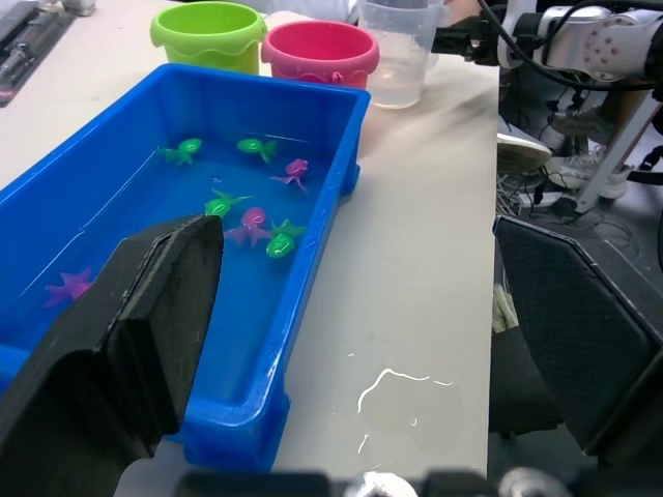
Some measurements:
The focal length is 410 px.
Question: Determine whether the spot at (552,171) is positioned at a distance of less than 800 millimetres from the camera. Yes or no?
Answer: No.

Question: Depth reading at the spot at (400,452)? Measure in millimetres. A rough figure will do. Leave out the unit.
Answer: 203

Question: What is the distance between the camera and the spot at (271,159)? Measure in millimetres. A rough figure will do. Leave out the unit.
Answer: 359

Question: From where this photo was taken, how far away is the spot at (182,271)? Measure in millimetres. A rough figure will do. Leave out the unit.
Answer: 70

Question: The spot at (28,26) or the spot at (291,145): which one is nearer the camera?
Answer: spot at (291,145)

